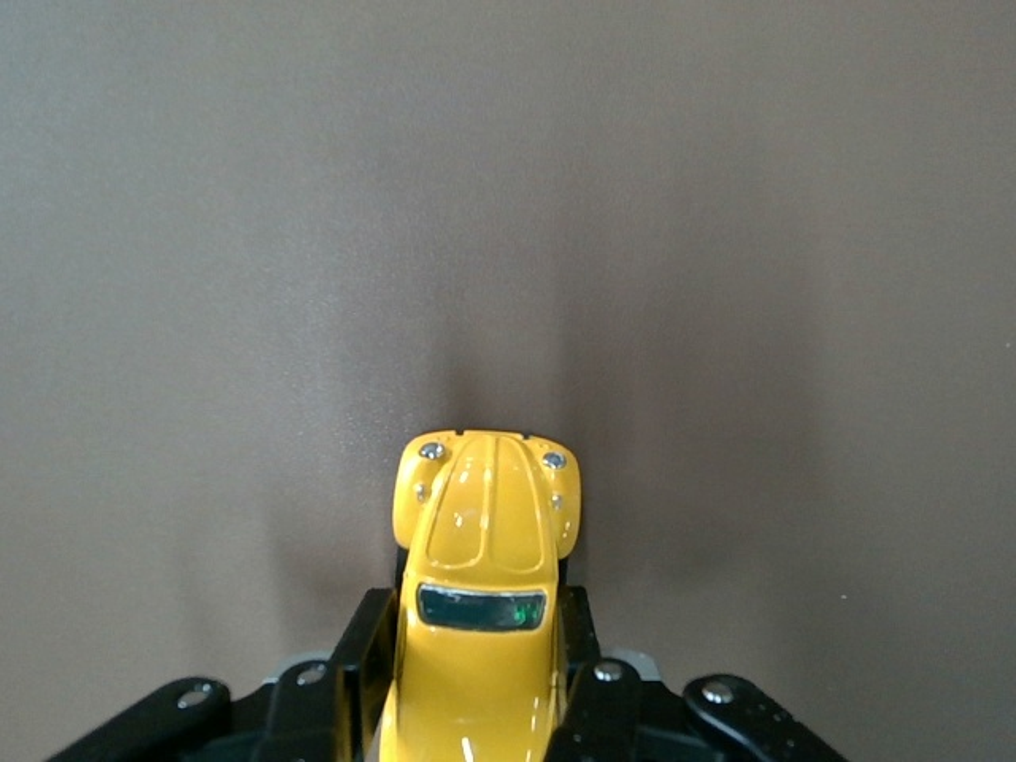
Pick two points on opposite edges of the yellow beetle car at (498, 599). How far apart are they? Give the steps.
True size ≈ 3.5 cm
Opposite edges: (401, 594), (556, 602)
Size in pixels = √((556 - 401)² + (602 - 594)²) = 155 px
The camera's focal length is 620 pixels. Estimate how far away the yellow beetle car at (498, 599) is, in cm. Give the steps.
Depth = focal length × true size / size in pixels = 620 × 3.5 / 155 = 14.0 cm
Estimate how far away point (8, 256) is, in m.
0.154
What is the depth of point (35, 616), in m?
0.158
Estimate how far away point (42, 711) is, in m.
0.159
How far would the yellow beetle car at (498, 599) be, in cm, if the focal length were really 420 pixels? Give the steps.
Depth = focal length × true size / size in pixels = 420 × 3.5 / 155 = 9.5 cm
